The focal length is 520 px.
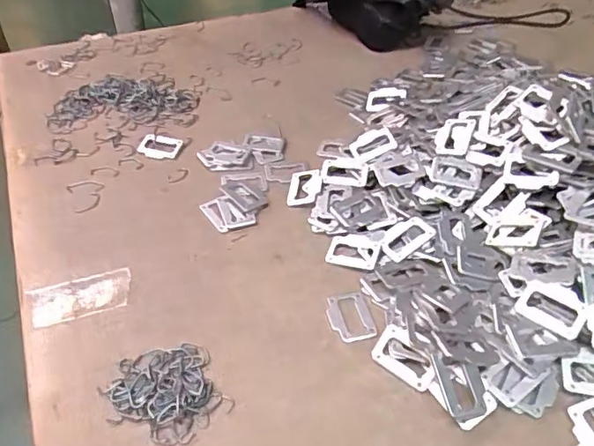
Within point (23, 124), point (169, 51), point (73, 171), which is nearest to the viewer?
point (73, 171)

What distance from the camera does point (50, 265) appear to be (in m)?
0.498

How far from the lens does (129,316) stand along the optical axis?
18.60 inches

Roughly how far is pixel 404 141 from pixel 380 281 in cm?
20.2

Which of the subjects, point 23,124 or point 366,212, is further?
point 23,124

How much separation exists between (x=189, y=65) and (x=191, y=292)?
44.6cm

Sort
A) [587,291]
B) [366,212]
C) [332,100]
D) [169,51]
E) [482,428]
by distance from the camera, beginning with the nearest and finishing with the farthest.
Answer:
[482,428] → [587,291] → [366,212] → [332,100] → [169,51]

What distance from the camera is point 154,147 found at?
2.124 feet

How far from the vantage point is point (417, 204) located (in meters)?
0.556

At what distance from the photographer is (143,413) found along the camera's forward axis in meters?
0.396

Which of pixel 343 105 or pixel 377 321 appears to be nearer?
pixel 377 321

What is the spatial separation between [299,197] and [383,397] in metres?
0.245

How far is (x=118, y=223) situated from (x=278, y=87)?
0.337m

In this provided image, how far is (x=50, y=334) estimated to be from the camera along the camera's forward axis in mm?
450

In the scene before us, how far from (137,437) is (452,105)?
1.591 feet

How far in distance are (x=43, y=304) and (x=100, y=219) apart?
0.116m

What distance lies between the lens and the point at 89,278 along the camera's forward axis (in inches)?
19.35

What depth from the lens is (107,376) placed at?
1.391ft

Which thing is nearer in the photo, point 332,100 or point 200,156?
point 200,156

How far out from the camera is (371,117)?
706 mm

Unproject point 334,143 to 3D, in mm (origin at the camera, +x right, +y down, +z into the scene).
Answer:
(47, -101, 661)

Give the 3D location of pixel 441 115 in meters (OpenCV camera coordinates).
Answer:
(0.170, -0.127, 0.612)

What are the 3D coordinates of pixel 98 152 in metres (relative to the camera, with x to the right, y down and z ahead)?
(-0.244, -0.087, 0.641)
